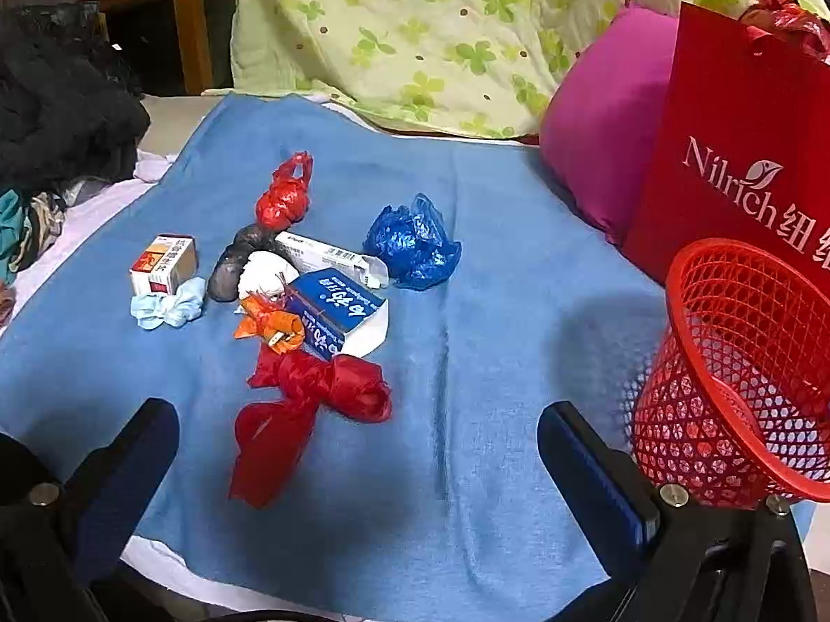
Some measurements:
Question: With the red bag wad at (x=309, y=402) as the destination, does the knotted red bag at (x=285, y=198) travel closer to the camera or farther from the camera?
Options: farther | closer
Answer: closer

Question: Which side of the image would the orange wrapper move toward on its way to the blue bag at (x=411, y=240), the left or the right?
Options: left | right
Answer: right

Question: Which direction, right or left, gets the pink pillow at (x=601, y=138) over to the white wad at (x=264, y=272)?
Options: left | right
Answer: left

Question: Imagine the robot picked up the pink pillow at (x=601, y=138) and placed it at the red bag wad at (x=309, y=402). Would it have moved the object closer to the camera or farther from the camera?
Options: farther | closer
Answer: closer

Question: What is the depth of the knotted red bag at (x=285, y=198) relative to the blue box at (x=337, y=311), as seen from the camera: closer or farther?
Options: closer | farther
Answer: farther

Question: Is the blue bag at (x=411, y=240) too wide relative to a 0.035 meters gripper opening?
Options: Yes | No
Answer: Yes

